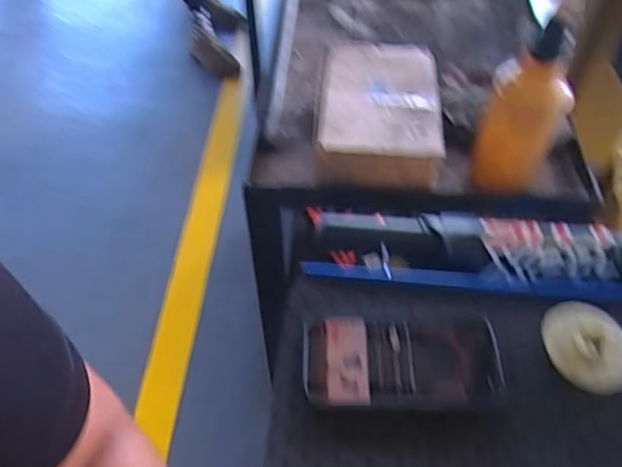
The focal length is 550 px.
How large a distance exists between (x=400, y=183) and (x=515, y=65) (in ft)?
0.639

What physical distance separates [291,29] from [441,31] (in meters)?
0.292

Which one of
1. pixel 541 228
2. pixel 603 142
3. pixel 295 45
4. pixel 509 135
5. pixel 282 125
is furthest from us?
pixel 603 142

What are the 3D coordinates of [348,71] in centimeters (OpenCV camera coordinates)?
(5.5, -24.0, 81.6)

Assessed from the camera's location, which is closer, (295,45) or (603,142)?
(295,45)

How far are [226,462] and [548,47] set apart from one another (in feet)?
4.522

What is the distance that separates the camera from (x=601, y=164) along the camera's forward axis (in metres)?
1.518

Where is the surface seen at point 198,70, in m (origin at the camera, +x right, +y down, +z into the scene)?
(-0.504, -0.729, 2.462)

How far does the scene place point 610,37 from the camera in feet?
4.146

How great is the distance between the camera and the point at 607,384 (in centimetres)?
41.0

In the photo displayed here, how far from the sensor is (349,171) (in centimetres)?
71.7

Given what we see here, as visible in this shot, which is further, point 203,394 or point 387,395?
point 203,394

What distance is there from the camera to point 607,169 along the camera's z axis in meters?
1.519

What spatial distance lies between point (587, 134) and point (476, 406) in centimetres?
129.3

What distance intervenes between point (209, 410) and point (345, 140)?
1188 millimetres

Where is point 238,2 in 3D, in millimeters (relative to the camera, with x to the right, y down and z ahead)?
(-321, -1030, 2451)

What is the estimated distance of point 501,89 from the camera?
0.645m

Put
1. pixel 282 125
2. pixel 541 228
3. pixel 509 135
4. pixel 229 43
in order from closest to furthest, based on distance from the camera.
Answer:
pixel 541 228, pixel 509 135, pixel 282 125, pixel 229 43

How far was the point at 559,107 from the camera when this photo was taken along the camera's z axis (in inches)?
25.48

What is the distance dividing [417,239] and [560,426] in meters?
0.219

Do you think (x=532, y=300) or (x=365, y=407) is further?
(x=532, y=300)

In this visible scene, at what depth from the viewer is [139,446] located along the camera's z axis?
1.031ft

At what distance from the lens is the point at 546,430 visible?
40.3 centimetres
